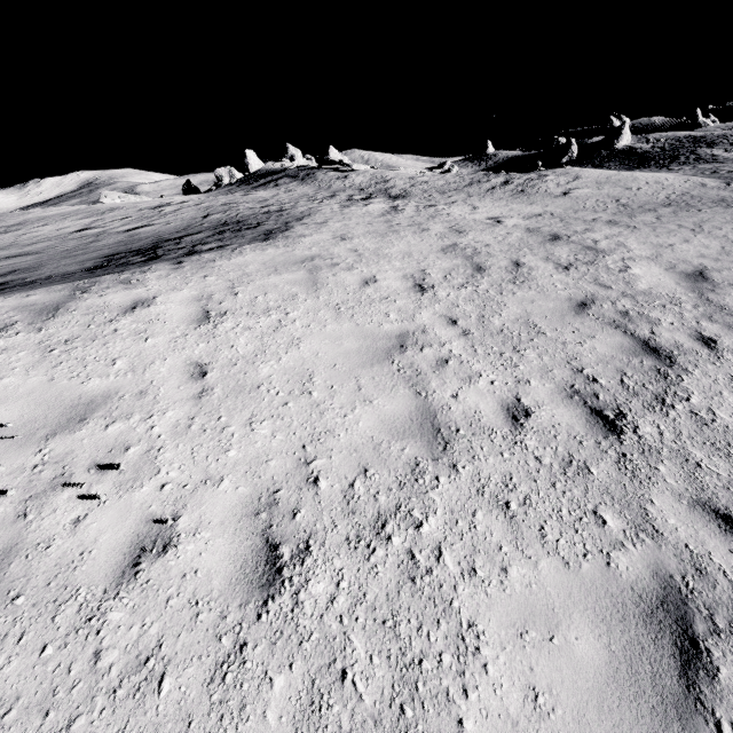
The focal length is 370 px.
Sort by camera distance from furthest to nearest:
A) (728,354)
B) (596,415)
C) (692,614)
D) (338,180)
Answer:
(338,180)
(728,354)
(596,415)
(692,614)

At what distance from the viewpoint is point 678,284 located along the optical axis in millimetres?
8180

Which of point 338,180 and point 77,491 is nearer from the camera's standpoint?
point 77,491

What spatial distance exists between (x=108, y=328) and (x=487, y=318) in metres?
6.14

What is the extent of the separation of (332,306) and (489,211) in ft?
44.4

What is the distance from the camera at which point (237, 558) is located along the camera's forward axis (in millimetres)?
3055

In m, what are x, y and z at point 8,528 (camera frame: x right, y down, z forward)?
(-3.09, 1.40, 3.16)

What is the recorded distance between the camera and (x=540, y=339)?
606 cm

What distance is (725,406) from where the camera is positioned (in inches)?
184

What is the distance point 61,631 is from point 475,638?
9.77ft

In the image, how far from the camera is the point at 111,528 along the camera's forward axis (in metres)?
3.23

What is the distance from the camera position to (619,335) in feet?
20.2

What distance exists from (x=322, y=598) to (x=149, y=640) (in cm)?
123

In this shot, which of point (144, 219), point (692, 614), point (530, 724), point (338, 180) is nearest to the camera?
point (530, 724)

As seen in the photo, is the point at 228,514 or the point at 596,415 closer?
the point at 228,514

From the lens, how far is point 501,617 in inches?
109

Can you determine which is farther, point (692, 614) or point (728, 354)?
point (728, 354)

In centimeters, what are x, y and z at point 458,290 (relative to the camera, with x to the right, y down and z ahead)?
(191, -158, 759)

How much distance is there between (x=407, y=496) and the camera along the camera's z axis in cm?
355

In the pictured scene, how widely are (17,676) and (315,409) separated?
10.0ft

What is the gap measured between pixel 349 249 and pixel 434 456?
278 inches

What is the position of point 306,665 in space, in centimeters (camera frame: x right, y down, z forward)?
(-41, 205, 250)

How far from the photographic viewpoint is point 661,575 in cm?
302
